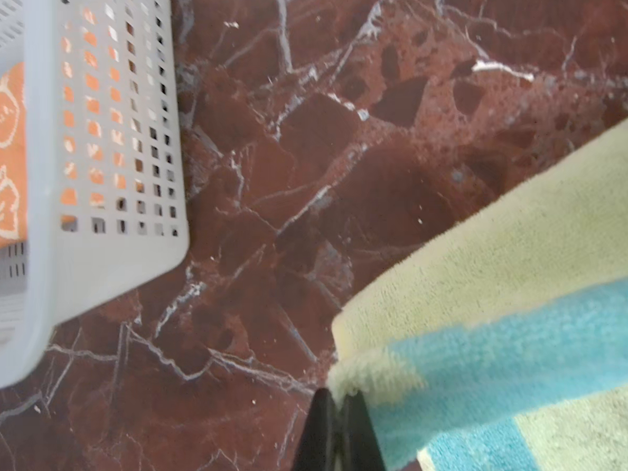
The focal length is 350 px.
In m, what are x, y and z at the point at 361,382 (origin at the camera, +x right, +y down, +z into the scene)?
(0.013, 0.035, 0.095)

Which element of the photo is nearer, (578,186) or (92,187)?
(578,186)

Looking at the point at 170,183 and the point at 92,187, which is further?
the point at 170,183

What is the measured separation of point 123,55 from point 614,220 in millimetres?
241

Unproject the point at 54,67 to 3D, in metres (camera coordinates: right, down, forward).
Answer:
(-0.095, -0.058, 0.135)

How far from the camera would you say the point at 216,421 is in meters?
0.235

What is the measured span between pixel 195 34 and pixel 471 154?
0.199m

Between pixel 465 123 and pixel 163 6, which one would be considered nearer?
pixel 465 123

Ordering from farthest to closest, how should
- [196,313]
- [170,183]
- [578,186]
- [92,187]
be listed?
[196,313] > [170,183] > [92,187] > [578,186]

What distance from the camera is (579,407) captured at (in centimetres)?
13.7

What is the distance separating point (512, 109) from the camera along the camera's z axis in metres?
0.154

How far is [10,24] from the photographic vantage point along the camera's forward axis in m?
0.296

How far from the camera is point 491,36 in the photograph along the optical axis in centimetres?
15.7

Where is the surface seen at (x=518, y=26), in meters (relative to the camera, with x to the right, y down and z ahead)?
(0.096, -0.091, 0.152)

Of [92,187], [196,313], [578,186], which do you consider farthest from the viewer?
[196,313]

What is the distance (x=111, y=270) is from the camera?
176mm

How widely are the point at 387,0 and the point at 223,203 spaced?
0.147 m

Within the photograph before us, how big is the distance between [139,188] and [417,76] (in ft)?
0.514

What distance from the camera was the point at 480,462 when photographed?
0.154m

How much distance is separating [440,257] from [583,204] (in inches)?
2.38

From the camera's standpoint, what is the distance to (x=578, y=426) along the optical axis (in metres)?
0.138

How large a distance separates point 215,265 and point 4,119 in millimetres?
225

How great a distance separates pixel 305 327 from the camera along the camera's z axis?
0.205m
